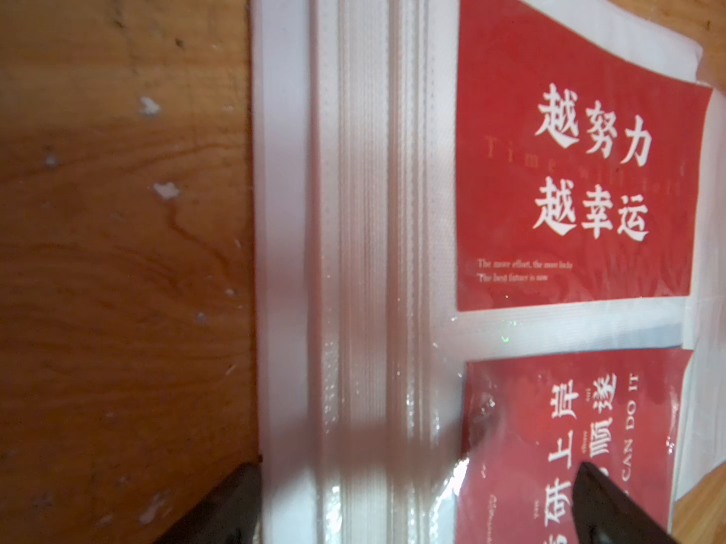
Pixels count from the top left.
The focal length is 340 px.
the red card located at (579, 130) from gripper fingertips (metres) ... 0.128
